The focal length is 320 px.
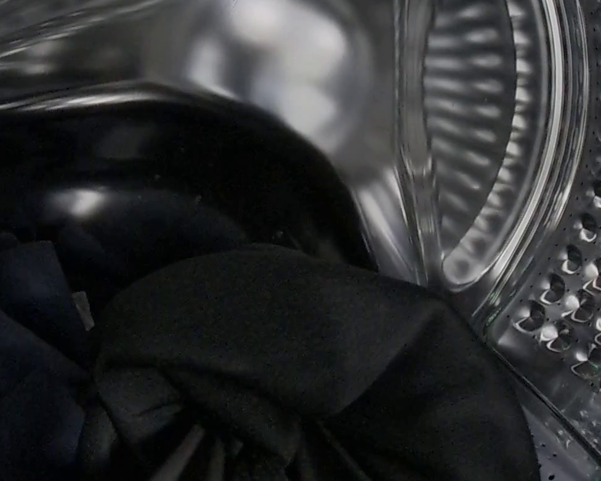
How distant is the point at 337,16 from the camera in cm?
12.3

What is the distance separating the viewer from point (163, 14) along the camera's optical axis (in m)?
0.10

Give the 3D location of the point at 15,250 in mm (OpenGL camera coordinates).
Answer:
(-141, -5, -121)

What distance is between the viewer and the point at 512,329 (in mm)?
223

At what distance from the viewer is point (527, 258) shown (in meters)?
0.22

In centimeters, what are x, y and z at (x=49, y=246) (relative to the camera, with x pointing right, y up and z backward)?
(-12.7, -0.3, -13.2)

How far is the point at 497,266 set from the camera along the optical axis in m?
0.23

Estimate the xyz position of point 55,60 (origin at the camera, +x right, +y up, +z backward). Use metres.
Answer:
(-0.098, 0.076, -0.097)

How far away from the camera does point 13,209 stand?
0.13 metres

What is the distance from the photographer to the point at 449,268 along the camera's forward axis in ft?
0.73

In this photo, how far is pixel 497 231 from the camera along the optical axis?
22.6 centimetres

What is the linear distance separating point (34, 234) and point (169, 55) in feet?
0.39

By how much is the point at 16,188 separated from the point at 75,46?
0.269 feet

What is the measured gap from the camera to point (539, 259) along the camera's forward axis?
0.702ft
